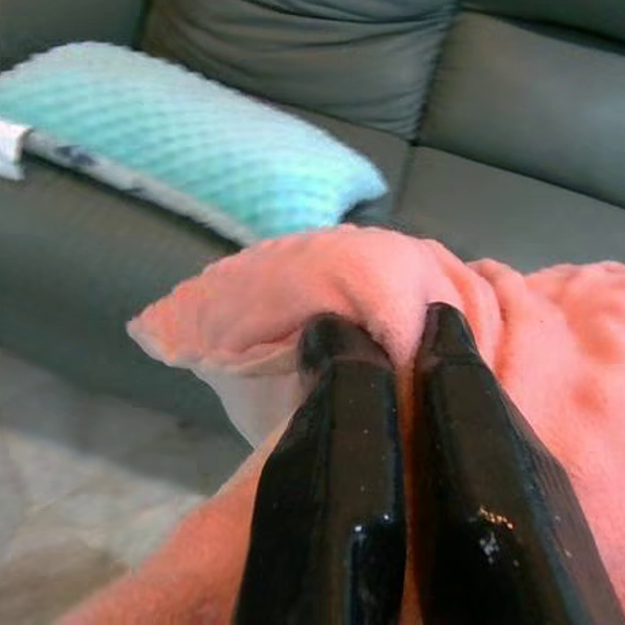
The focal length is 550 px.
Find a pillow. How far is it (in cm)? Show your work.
Position in the image: (118, 114)
Edges: (14, 69), (344, 212)
Size in pixels = √((344 - 14)² + (212 - 69)²) = 360 px
Real size ≈ 41.4 cm
Distance = focal length · real size / size in pixels = 550 · 41.4 / 360 = 63.2 cm
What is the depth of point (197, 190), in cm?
60.1
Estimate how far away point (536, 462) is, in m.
0.064
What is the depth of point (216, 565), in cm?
7.4
